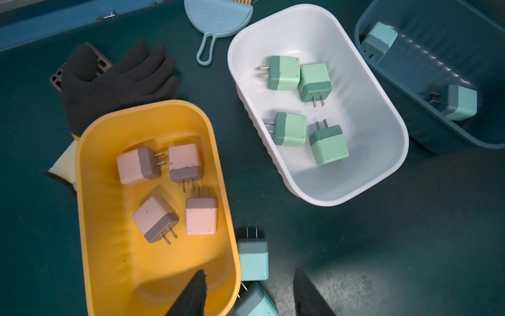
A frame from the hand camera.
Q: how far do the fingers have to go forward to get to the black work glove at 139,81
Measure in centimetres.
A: 22.6 cm
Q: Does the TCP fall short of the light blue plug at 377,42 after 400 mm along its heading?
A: No
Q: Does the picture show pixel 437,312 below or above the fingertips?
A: Below
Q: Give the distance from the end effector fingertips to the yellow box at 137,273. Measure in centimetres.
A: 22.7 cm
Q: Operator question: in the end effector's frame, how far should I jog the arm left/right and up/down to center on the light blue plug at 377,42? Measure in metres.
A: 0.196 m to the right, then 0.128 m up
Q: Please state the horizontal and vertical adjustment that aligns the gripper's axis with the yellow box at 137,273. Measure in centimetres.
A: 15.3 cm to the left, then 14.0 cm down
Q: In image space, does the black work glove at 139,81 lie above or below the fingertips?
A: Above
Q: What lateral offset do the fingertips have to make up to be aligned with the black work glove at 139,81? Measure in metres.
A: 0.163 m to the left
